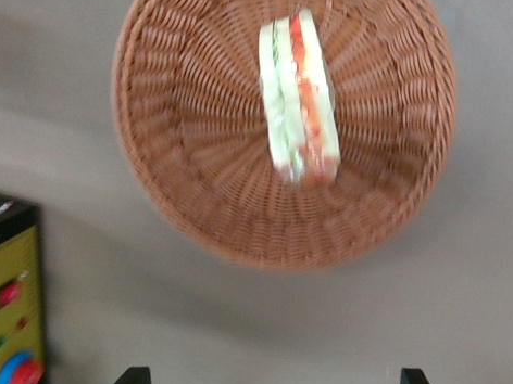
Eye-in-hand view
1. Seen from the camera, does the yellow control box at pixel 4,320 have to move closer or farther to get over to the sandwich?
closer
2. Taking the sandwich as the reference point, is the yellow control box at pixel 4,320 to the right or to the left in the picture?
left
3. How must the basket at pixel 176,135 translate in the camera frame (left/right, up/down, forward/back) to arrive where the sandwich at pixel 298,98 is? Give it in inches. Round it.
right by 5, up by 0, back by 4
